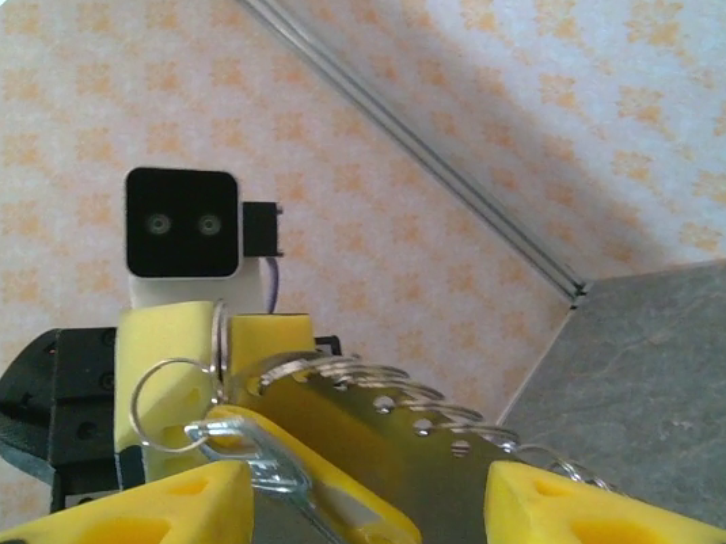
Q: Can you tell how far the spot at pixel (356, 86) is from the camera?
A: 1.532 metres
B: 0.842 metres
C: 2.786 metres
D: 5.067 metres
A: B
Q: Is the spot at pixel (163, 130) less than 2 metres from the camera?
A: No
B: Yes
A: B
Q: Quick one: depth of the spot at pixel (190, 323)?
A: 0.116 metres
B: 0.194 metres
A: A
